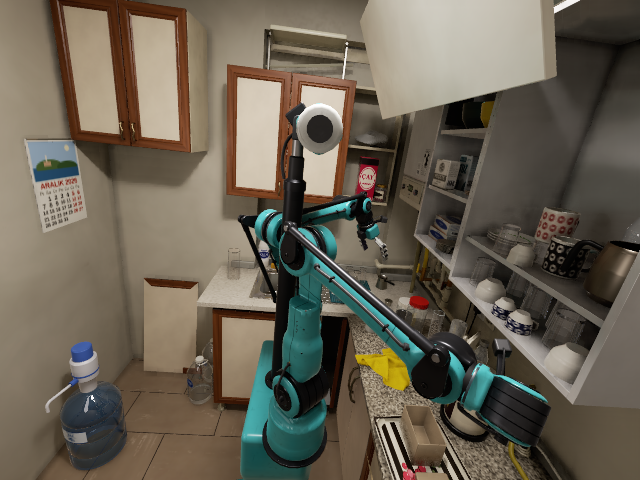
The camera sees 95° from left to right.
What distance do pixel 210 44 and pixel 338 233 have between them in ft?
4.65

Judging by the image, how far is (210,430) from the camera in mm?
1885

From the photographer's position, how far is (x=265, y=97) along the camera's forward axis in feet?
5.24

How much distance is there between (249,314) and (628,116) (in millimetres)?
1763

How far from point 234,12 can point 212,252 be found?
1469 millimetres

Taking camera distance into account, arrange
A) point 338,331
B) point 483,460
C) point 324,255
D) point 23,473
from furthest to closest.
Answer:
point 338,331 > point 23,473 > point 483,460 > point 324,255

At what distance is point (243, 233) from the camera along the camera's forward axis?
2.07 meters

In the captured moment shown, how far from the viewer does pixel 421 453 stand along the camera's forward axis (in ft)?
3.00

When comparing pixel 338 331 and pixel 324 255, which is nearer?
pixel 324 255

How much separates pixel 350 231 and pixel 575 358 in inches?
64.57

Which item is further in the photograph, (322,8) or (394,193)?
(394,193)

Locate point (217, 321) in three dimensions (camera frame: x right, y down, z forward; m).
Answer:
(-0.610, 0.485, 1.754)

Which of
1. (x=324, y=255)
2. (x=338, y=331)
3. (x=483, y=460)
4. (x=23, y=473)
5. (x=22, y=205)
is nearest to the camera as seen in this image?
(x=324, y=255)

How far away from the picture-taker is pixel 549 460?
3.076 feet

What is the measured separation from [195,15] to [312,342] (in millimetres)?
1909

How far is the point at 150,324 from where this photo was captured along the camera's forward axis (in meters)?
2.21

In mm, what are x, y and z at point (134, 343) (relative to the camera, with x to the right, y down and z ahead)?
(-1476, 824, 2344)

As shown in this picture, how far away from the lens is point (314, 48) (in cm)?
171.0

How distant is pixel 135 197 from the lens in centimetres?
196.7

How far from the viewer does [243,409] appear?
205.3 centimetres

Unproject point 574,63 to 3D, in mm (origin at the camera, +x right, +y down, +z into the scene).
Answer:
(757, -525, 877)

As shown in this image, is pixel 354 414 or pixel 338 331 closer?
pixel 354 414

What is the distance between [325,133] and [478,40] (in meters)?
0.31
